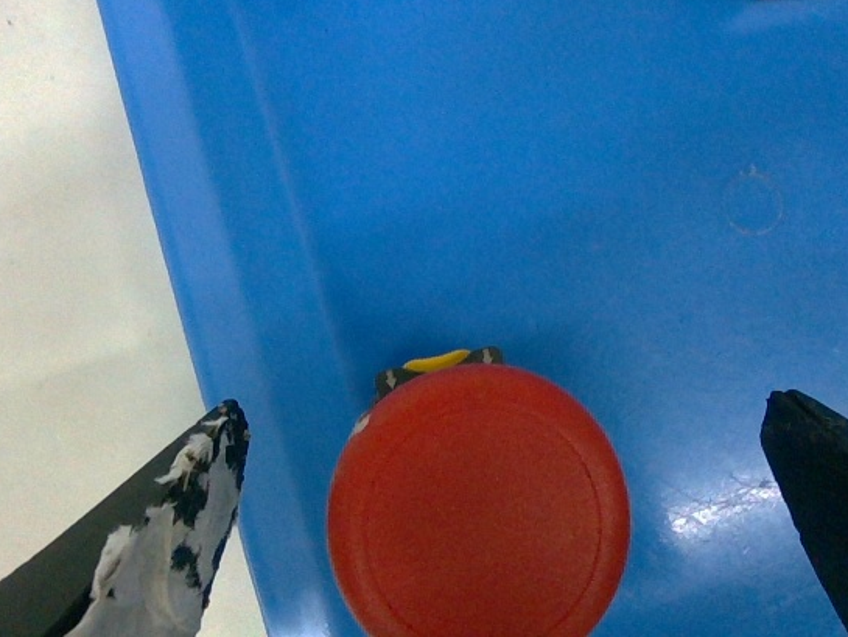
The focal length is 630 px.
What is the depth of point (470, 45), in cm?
16.4
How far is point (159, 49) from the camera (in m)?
0.133
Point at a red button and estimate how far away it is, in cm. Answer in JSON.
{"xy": [480, 511], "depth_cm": 7.7}
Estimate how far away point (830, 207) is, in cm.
16.0
